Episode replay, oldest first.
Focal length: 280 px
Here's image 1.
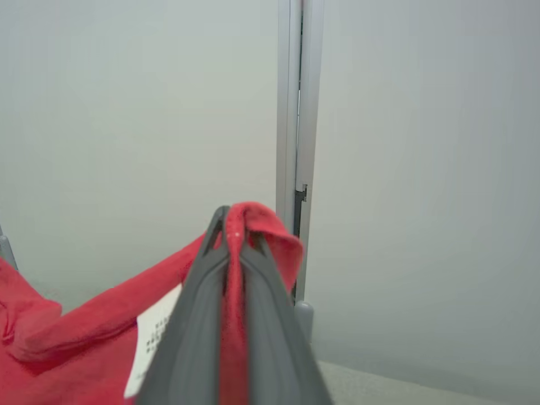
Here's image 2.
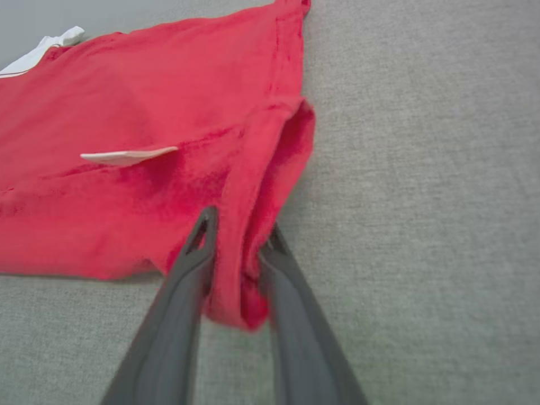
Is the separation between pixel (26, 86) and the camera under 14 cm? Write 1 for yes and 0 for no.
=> 0
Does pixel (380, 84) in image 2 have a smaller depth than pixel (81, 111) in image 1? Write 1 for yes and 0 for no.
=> 1
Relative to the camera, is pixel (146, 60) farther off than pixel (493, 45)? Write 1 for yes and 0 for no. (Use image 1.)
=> 1
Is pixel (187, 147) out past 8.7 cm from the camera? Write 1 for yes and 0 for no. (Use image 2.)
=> 1
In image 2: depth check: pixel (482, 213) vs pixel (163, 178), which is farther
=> Pixel (163, 178).
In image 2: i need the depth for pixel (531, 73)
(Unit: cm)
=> 14.4 cm.
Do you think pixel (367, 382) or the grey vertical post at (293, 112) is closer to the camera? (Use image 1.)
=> Pixel (367, 382).
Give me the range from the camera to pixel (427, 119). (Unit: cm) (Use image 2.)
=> 14.3 cm.
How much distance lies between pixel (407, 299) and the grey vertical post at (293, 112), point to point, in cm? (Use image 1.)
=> 42.0 cm.
